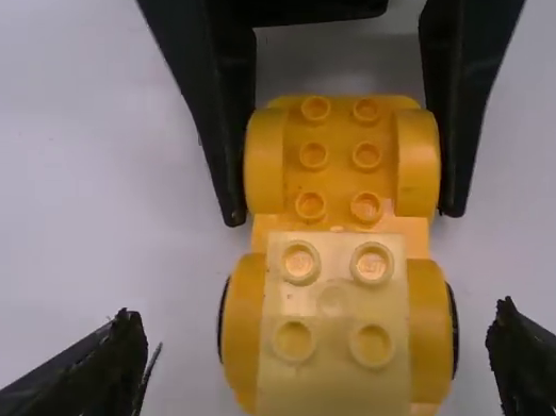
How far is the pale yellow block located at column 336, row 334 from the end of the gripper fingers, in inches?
The gap is 0.2 inches.
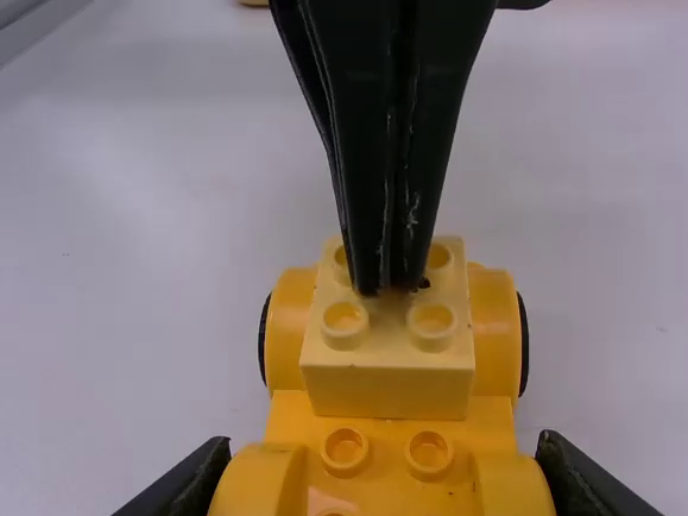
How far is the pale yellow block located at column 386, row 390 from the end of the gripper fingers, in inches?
The gap is 0.7 inches.
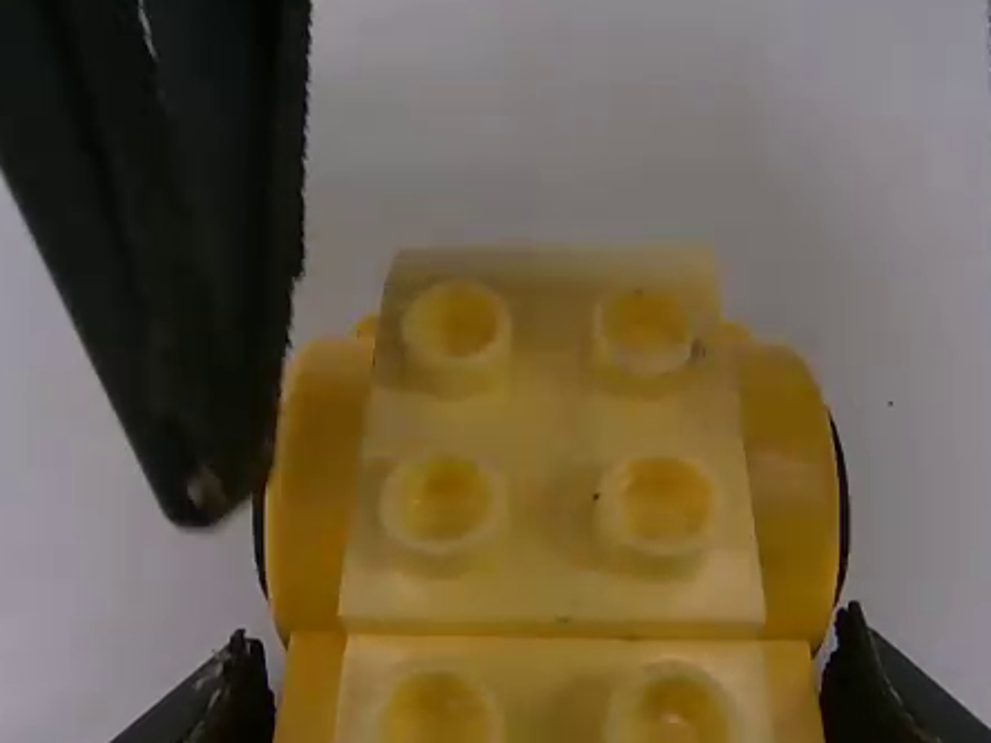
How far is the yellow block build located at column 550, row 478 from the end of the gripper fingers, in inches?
The gap is 1.4 inches.
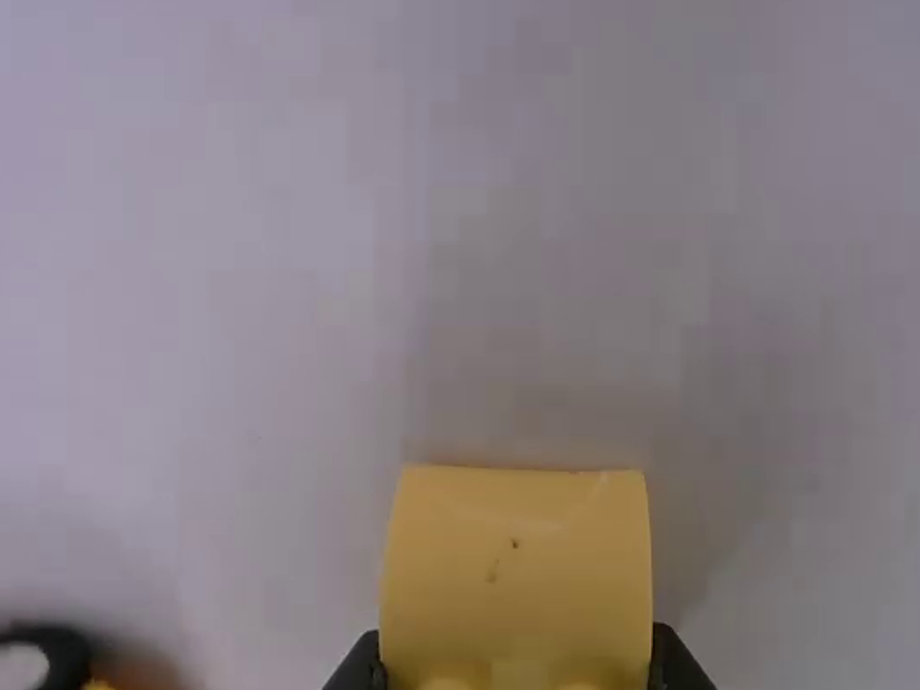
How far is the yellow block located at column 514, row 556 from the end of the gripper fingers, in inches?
The gap is 0.9 inches.
